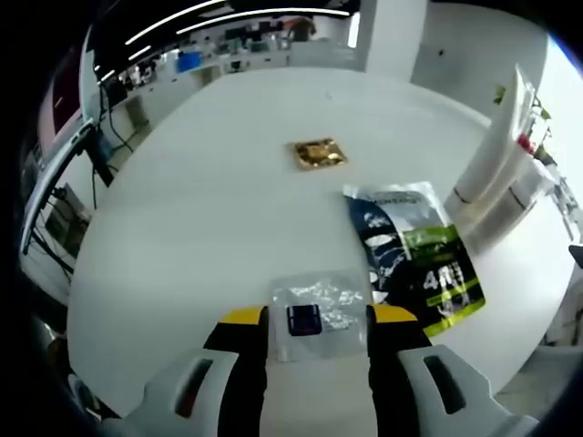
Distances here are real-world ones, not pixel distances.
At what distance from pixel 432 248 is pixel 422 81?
10.769 ft

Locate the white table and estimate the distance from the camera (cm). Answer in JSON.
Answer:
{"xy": [209, 209], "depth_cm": 17.5}

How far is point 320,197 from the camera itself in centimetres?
18.9

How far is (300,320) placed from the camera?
0.12 metres

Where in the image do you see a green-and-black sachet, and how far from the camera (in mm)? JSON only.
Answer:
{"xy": [418, 259], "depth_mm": 147}

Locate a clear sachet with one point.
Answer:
(314, 314)

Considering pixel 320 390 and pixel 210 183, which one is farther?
pixel 210 183

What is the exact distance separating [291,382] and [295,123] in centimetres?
33.1

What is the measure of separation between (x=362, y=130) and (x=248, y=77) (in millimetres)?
593

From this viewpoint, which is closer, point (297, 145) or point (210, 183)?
point (210, 183)

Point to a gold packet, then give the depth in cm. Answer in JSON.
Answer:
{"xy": [320, 154], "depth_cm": 23.2}

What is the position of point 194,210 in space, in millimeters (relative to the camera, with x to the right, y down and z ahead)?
(-119, -14, 174)

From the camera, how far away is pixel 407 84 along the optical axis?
706mm

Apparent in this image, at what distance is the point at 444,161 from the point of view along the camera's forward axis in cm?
25.5

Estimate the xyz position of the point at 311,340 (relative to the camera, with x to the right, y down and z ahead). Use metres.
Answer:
(0.001, 0.078, 0.114)

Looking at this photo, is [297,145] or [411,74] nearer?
[297,145]

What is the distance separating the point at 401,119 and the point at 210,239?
0.41 m

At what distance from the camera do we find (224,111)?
0.33 meters

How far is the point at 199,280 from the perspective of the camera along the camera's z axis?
13.3 cm

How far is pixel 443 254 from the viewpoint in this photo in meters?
0.15

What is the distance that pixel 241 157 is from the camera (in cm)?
22.6
